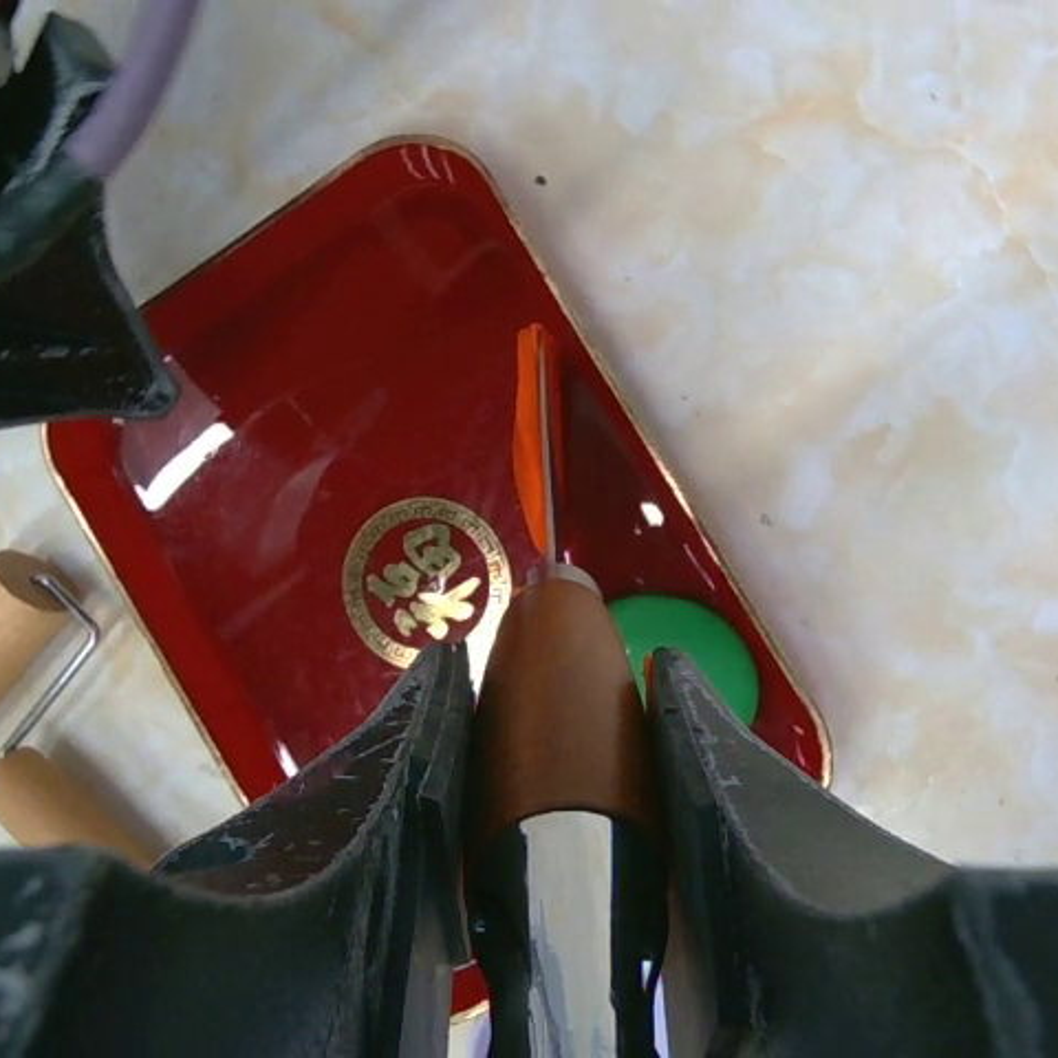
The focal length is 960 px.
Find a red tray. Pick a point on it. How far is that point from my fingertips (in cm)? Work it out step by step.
Where the fingertips would meet: pixel (565, 667), depth: about 14.9 cm
Red tray: pixel (307, 501), depth: about 31.0 cm
Ahead = object depth - fingertip depth = 31.0 - 14.9 = 16.1 cm
Right of the fingertips: about -8.8 cm
Down from the fingertips: about -3.2 cm
Straight-line distance = sqrt(ahead^2 + right^2 + down^2) = sqrt(16.1^2 + (-8.8)^2 + (-3.2)^2) = 18.6 cm
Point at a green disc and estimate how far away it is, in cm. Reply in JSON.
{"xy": [657, 622], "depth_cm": 28.9}
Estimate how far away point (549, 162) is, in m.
0.30
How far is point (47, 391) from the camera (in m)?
0.25
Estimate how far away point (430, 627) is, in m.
0.30
